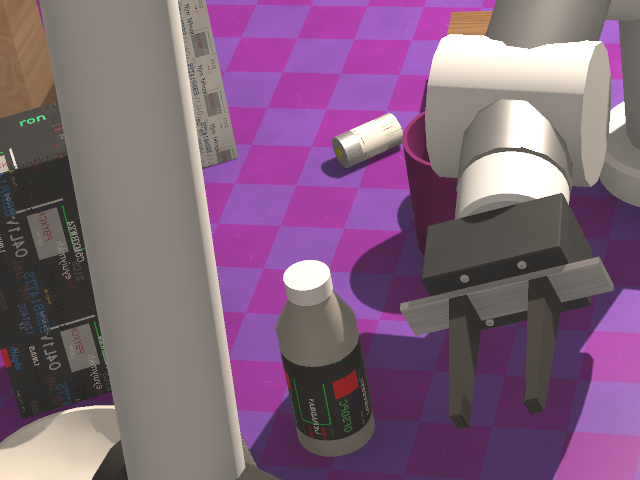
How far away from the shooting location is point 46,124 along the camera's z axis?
1445 mm

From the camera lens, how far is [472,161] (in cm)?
127.1

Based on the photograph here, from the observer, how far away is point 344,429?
1445 mm

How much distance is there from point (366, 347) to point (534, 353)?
0.38 metres

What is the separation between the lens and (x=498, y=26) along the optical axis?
1324mm

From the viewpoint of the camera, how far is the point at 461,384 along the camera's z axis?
3.864 ft

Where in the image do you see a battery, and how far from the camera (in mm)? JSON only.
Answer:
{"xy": [367, 140], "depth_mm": 1692}

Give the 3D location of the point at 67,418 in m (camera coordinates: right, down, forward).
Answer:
(-0.170, 0.120, 1.482)

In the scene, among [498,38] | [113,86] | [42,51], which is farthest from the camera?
[42,51]

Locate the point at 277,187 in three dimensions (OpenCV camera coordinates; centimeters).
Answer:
(-3.3, -4.0, 169.7)

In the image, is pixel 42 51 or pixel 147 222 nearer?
pixel 147 222

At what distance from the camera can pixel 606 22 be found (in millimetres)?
1808

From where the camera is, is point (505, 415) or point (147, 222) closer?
point (147, 222)

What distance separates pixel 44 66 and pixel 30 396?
1339 millimetres

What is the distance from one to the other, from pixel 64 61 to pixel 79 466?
0.53 metres

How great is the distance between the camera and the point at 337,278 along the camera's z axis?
63.05 inches

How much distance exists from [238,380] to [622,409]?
26.8 centimetres

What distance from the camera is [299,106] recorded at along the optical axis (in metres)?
1.78
